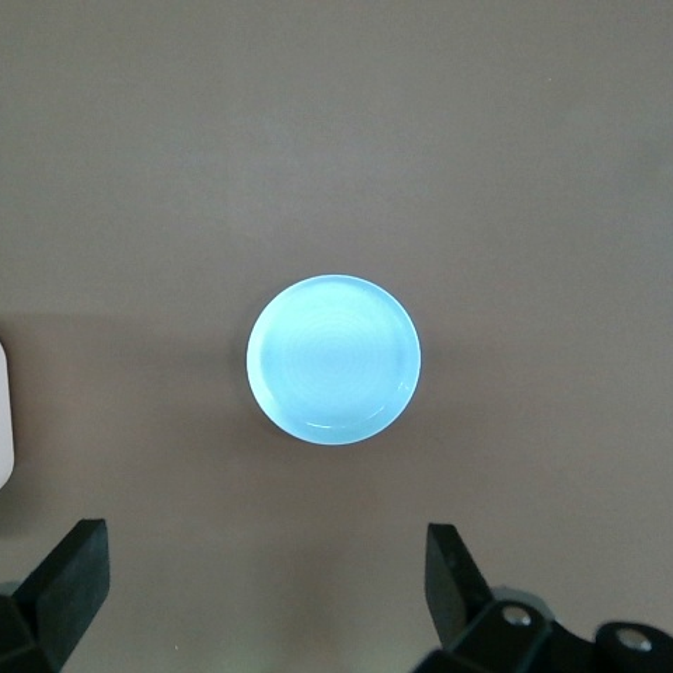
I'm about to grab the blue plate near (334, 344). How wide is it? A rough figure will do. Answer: Maybe 18cm.
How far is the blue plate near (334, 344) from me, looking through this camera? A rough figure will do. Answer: Its depth is about 59cm.
